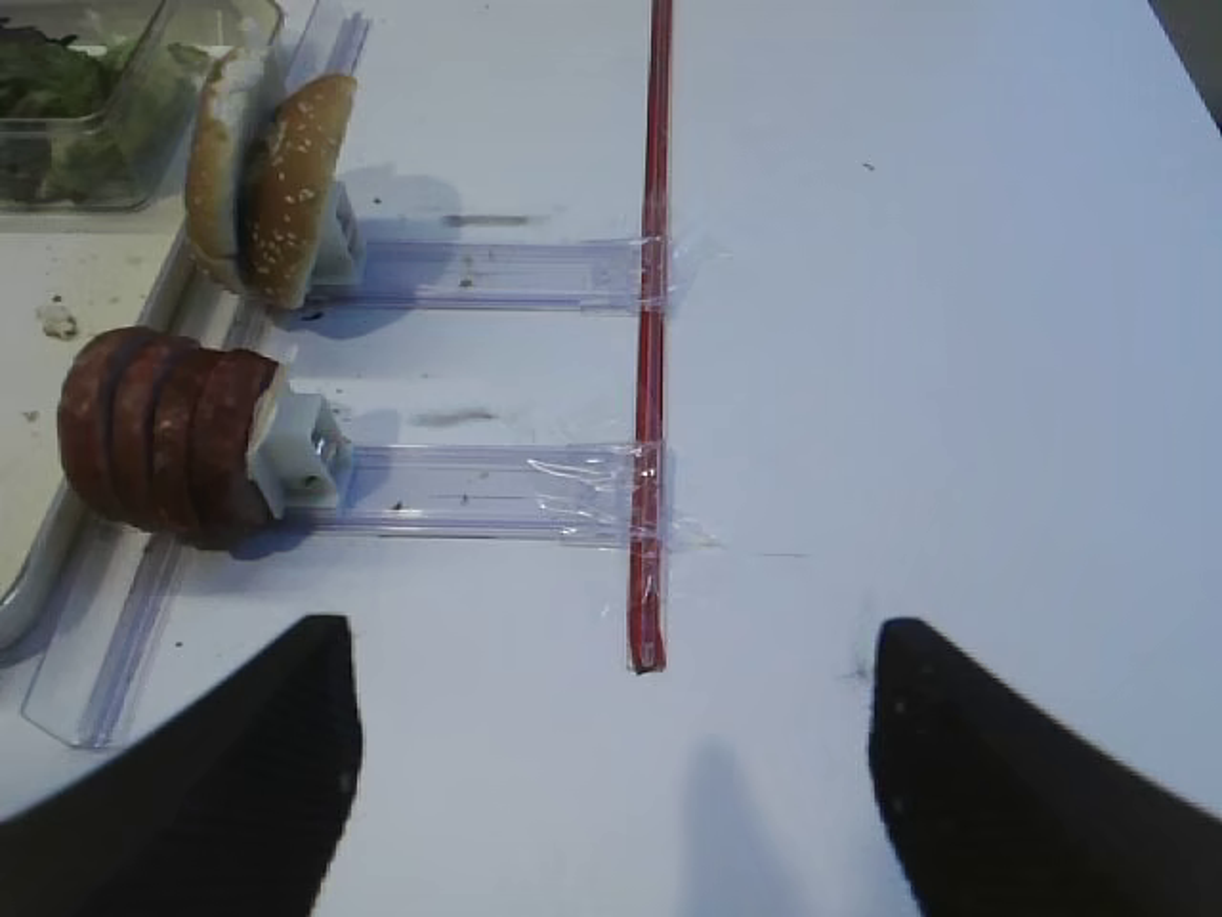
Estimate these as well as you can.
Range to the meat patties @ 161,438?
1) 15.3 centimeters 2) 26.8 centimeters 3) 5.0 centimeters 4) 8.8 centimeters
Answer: 2) 26.8 centimeters
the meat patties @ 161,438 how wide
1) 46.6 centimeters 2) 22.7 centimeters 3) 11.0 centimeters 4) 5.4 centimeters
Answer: 4) 5.4 centimeters
